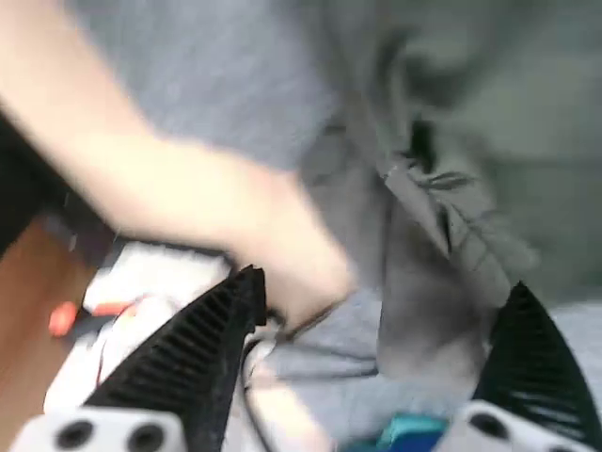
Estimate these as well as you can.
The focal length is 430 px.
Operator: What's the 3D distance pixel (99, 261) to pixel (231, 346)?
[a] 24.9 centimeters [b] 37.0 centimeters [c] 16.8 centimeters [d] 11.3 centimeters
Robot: [c]
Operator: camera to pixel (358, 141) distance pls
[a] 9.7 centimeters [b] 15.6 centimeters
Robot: [b]
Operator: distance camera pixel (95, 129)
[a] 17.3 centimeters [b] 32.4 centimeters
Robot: [a]
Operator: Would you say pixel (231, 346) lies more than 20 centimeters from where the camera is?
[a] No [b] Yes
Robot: [a]
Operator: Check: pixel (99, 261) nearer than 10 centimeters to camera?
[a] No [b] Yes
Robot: [a]
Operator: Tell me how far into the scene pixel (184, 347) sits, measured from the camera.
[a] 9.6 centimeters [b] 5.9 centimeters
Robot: [a]
